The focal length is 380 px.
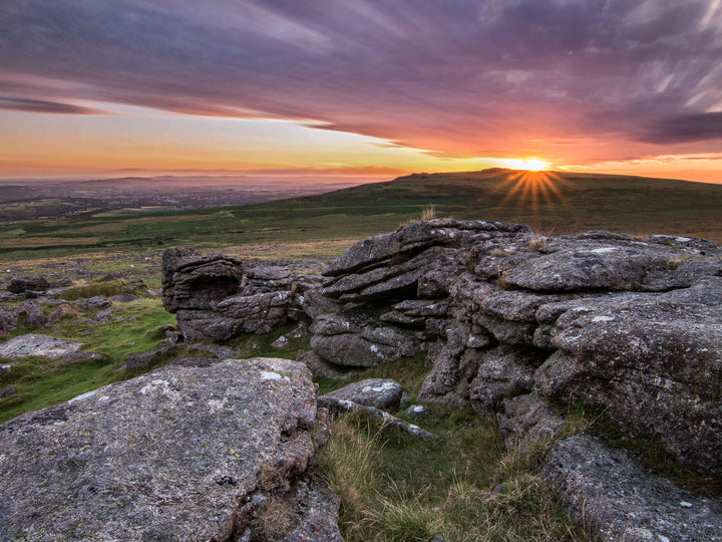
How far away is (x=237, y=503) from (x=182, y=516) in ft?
2.25

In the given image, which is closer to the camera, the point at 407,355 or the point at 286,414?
the point at 286,414

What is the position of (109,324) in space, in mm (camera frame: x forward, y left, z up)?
(31609, 20966, -4478)

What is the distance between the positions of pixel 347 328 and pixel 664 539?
1458cm

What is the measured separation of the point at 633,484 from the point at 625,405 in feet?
4.53

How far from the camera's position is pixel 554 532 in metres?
5.65

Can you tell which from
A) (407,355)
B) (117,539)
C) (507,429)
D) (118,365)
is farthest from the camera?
(118,365)

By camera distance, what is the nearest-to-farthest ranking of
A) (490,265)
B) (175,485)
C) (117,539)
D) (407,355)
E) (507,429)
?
(117,539), (175,485), (507,429), (490,265), (407,355)

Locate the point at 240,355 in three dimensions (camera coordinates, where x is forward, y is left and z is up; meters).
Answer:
(21.44, 6.84, -4.80)

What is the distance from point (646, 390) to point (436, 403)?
6.28m

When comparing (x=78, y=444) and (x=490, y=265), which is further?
(x=490, y=265)

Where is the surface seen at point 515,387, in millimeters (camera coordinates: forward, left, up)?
(9664, -3953, -2981)

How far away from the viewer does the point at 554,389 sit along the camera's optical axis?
314 inches

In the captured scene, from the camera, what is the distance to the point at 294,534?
5168 mm

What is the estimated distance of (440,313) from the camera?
643 inches

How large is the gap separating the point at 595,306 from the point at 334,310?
46.4 ft

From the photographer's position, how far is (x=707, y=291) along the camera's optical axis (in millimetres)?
8867

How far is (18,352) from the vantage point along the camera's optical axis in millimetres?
24500

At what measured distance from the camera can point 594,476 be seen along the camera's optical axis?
6035mm

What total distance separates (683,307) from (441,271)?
31.4 feet

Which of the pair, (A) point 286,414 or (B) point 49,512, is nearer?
(B) point 49,512

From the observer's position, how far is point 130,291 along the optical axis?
141 ft

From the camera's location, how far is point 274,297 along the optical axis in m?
24.0
